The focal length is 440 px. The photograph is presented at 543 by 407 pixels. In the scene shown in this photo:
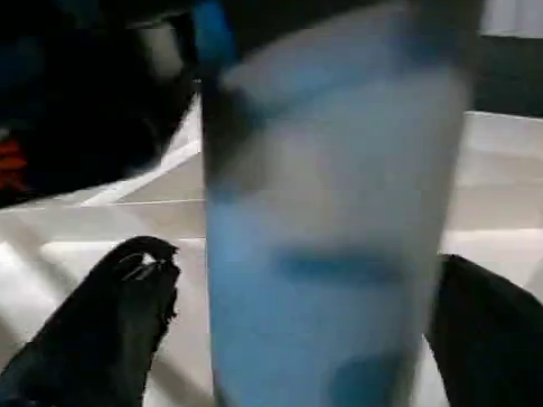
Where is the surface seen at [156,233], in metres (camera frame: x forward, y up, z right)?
(0.358, -0.024, -0.094)

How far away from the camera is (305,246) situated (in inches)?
2.56

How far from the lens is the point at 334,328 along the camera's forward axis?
0.223ft

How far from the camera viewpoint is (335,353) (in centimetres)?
6.9

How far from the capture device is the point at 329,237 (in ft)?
0.212

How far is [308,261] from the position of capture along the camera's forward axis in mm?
65

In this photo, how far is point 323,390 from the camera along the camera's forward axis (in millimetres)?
71

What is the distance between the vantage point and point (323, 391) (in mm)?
71

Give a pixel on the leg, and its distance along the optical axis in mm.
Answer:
(333,248), 65 mm

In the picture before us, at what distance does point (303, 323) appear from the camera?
0.068 m
